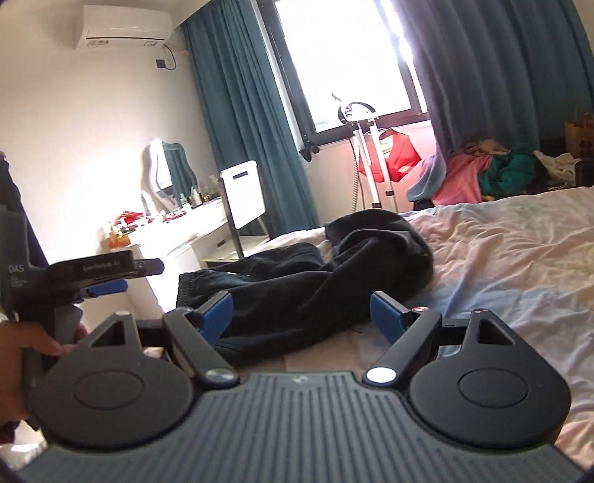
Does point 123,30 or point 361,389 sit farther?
point 123,30

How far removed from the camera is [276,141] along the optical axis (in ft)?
6.351

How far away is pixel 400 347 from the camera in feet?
0.225

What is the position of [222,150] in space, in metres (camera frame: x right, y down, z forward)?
(-0.667, -0.667, 2.179)

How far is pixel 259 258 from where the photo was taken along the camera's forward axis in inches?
27.92

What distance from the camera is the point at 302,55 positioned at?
71.30 inches

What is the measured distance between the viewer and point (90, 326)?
3.829 ft

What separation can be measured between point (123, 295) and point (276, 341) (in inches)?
56.53

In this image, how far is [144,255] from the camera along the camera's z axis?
3.959 feet

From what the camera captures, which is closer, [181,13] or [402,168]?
[402,168]

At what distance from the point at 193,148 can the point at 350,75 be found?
1329 millimetres

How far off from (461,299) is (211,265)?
1612 mm

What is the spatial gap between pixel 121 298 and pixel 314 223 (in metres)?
1.443

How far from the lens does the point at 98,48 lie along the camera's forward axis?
1.205 meters

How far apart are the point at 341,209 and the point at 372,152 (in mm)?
643

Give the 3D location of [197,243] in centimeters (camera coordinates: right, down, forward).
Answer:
(-70.6, 9.0, 177.2)

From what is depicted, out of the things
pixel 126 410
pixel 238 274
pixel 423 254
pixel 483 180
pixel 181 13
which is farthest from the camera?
pixel 181 13

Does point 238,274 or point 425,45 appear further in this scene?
point 425,45

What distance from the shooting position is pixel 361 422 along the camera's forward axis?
43 millimetres

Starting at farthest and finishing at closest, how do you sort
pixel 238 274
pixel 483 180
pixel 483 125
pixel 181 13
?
pixel 181 13
pixel 483 125
pixel 483 180
pixel 238 274

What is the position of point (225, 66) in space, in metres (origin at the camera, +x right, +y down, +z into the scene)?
(-0.615, -1.314, 1.871)

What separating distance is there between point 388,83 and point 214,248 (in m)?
1.789

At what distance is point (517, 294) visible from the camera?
1.182 feet
